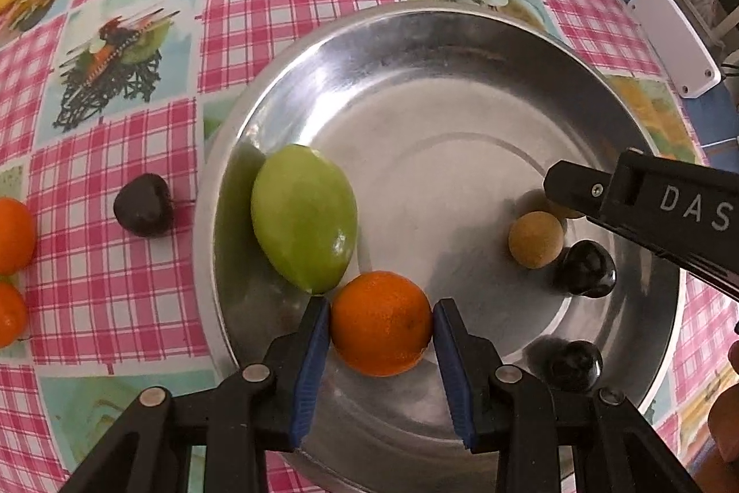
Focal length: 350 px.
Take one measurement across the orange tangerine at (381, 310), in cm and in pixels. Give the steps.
Physical size ≈ 3.7 cm
Edges: (381, 270), (381, 377)
Apparent size = 377 − 270 = 107 px
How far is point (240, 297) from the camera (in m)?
0.115
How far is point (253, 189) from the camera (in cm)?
12.0
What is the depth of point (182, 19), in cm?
16.7
